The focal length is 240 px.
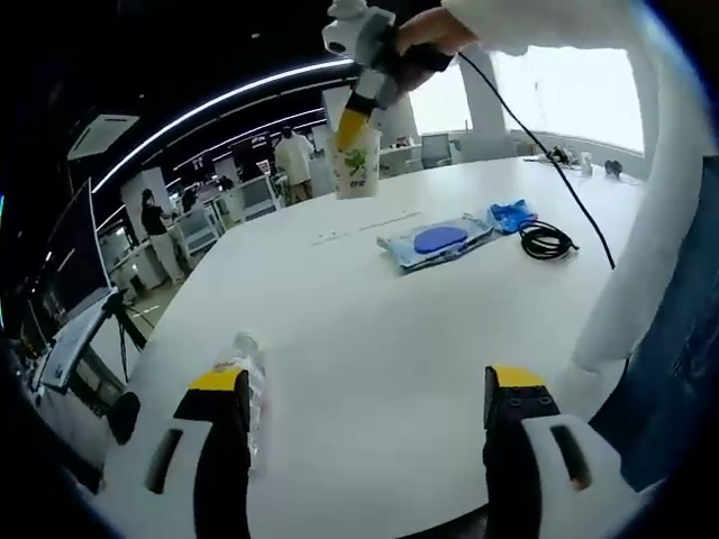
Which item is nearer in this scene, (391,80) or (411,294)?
(391,80)

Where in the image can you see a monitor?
(67, 241)

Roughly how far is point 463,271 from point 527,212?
0.28 metres

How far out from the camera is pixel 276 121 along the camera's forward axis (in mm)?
4844

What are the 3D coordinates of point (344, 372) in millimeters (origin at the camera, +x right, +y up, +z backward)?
(-25, -116, -241)

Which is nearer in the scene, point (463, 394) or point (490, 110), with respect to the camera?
point (463, 394)

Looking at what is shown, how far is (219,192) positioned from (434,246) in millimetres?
3677

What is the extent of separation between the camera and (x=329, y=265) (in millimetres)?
464

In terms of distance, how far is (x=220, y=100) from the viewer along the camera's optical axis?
9.797 ft

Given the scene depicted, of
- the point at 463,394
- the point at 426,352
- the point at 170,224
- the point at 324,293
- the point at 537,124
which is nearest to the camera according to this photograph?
the point at 463,394

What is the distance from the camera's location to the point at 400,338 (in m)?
0.27

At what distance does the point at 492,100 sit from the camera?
2059 mm

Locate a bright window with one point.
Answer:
[573,96]

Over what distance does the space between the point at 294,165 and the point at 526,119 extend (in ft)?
9.13

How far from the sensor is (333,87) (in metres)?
4.78

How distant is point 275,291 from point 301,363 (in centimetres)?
19.9

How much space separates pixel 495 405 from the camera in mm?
71

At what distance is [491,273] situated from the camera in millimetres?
326

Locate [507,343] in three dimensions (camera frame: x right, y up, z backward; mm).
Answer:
(153, -84, -217)
